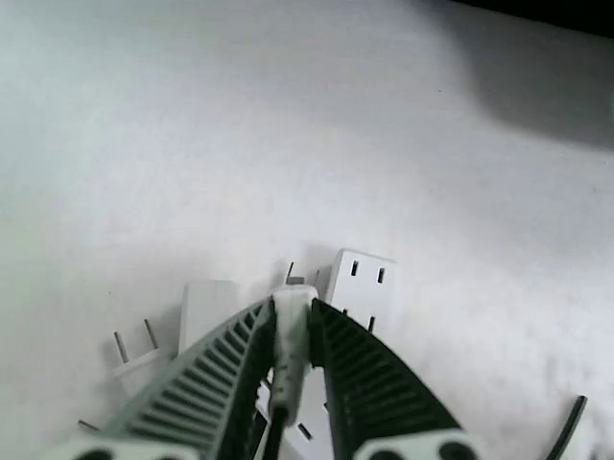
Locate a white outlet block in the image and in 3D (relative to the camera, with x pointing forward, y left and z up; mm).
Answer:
(362,280), at (182, -27, -23)

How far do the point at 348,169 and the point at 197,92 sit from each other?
0.292 feet

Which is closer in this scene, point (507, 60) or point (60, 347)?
point (60, 347)

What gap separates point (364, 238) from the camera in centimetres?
20.8

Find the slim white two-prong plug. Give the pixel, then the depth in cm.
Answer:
(289, 350), 12.2 cm

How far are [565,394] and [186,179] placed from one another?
7.77 inches

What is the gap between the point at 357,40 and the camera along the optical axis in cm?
24.8

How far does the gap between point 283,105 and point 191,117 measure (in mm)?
48

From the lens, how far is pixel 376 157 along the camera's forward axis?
22.4cm

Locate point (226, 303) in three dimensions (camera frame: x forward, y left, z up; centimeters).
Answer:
(16.3, 2.7, -2.9)

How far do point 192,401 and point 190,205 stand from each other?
129mm

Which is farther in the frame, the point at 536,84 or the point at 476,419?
the point at 536,84

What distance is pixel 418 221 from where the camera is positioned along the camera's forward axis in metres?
0.214

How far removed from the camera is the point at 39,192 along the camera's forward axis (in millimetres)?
200

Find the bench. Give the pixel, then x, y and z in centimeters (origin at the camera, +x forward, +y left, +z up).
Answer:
(193,115), at (22.3, 5.3, 5.7)

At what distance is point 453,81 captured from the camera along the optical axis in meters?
0.243

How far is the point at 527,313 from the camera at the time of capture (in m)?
0.203

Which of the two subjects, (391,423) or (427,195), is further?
(427,195)

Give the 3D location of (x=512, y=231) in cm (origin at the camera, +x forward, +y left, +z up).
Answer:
(21.6, -10.7, -0.3)

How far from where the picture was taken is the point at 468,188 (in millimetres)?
222
